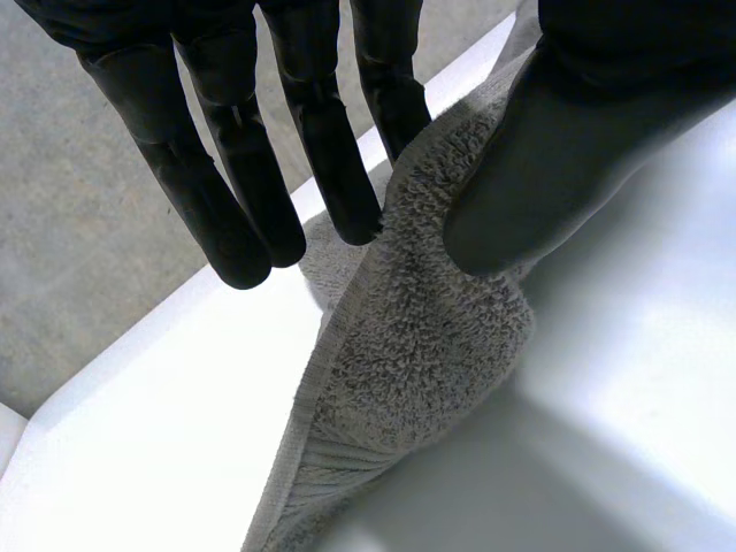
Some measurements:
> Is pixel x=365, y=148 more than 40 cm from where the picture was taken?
yes
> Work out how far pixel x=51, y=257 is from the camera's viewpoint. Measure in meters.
Somewhere near 0.640 m.
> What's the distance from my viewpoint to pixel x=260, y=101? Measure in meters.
It's about 0.713 m away.
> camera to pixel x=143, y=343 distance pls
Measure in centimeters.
Looks like 59.2 cm.
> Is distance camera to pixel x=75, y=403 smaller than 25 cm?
no
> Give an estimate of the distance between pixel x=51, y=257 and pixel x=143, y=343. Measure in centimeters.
~20.1 cm
